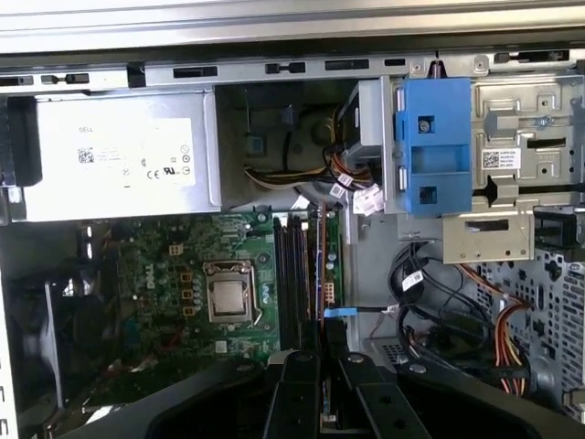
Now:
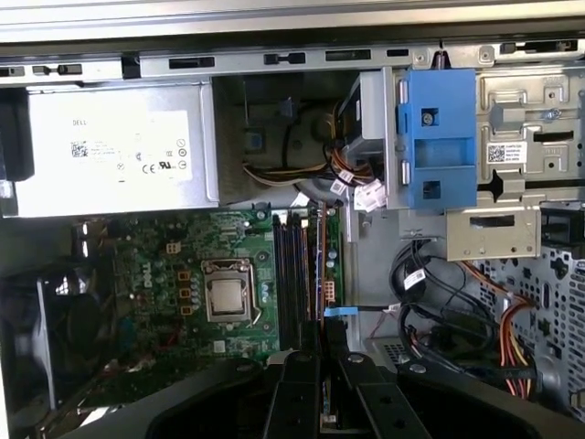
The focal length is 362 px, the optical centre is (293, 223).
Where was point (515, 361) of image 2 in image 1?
[510, 361]
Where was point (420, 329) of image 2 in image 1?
[419, 330]
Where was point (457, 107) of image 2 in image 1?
[453, 115]
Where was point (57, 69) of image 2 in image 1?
[64, 79]
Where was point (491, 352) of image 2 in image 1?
[487, 352]
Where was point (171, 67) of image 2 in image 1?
[175, 76]
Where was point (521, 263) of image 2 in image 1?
[517, 265]
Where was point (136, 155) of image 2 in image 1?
[141, 161]
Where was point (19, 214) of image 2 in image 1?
[27, 218]
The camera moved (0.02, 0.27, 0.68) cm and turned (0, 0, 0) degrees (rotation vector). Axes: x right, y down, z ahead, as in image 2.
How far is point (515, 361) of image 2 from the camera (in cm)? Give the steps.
Same point in image 1: (510, 361)
Lens distortion: small
With the camera's turn undone = (510, 361) rotated by (0, 0, 0) degrees = (510, 361)
Shift in x = 510 - 515 = -5 px, too small to triangulate
Depth: about 25.1 cm
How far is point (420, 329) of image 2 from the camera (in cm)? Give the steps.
Same point in image 1: (419, 330)
Lens distortion: small
With the camera's turn undone = (419, 330) rotated by (0, 0, 0) degrees = (419, 330)
Shift in x = 419 - 420 = -1 px, too small to triangulate
Depth: about 38.5 cm
